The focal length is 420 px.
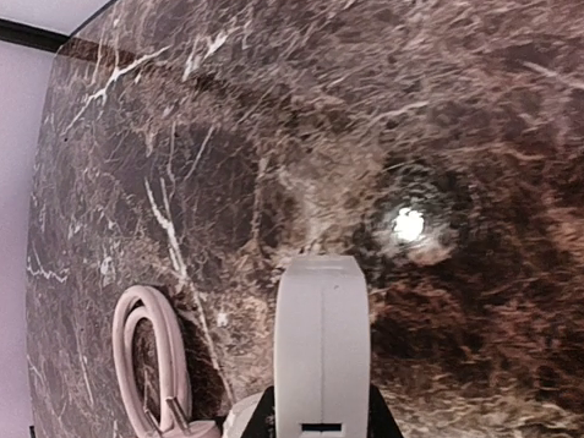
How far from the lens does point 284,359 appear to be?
2.75 inches

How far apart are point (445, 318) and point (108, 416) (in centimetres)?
31.1

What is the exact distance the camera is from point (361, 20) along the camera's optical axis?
0.465ft

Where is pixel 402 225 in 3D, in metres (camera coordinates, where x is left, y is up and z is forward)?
(-0.034, -0.002, 0.128)

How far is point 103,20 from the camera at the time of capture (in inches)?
14.90

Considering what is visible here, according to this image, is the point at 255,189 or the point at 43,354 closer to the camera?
the point at 255,189

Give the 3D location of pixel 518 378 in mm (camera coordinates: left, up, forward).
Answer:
(-61, -45, 98)

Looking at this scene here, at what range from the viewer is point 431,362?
0.385ft

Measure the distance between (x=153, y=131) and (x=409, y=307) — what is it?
199mm

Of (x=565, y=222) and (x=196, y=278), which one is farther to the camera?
(x=196, y=278)

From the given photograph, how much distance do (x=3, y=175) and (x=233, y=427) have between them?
0.659 m

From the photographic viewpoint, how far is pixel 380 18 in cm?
13.6

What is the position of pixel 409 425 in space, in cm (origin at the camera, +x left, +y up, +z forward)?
(-3.7, -6.7, 12.1)

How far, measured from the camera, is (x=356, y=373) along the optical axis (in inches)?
2.69

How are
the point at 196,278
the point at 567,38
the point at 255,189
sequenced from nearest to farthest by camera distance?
the point at 567,38 → the point at 255,189 → the point at 196,278

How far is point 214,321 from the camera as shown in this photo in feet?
0.642

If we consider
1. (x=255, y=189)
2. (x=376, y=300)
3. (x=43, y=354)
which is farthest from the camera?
(x=43, y=354)

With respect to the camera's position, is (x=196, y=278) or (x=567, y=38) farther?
(x=196, y=278)

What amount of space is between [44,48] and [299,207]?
0.665 m

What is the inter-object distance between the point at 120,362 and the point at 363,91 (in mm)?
228

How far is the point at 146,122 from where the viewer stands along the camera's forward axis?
0.264 metres

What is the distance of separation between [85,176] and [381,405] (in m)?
0.355

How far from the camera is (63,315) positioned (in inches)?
15.96
